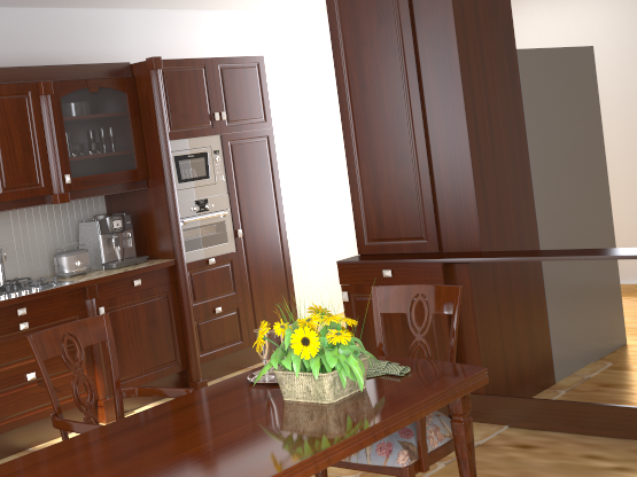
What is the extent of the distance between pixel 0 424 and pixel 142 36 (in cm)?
283

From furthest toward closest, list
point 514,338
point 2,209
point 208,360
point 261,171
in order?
point 261,171 → point 208,360 → point 2,209 → point 514,338

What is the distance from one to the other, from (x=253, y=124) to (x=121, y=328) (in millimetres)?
1710

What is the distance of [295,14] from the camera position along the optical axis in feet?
26.2

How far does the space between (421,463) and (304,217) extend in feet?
16.9

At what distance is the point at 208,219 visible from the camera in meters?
6.39

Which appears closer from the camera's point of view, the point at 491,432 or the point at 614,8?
the point at 491,432

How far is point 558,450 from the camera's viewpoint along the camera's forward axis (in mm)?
4381

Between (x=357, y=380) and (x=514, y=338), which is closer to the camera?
(x=357, y=380)

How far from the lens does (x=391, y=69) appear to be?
16.3 feet

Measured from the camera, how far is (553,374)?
5.35 metres

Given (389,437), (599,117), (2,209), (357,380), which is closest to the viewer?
(357,380)

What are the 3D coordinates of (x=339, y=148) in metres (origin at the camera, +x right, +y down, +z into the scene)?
(0.17, -0.74, 8.34)

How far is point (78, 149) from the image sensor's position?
578 centimetres

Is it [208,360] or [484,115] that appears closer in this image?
[484,115]

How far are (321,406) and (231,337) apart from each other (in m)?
3.92

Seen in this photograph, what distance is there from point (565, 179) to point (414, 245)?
1.05 meters

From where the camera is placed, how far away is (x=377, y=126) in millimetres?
5093

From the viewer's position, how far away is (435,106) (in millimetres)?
4883

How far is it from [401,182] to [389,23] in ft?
2.58

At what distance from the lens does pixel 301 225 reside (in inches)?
313

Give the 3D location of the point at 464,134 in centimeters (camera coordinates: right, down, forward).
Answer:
(69, -49, 481)

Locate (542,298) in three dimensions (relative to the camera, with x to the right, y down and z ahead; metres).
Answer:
(1.15, 0.31, 5.29)
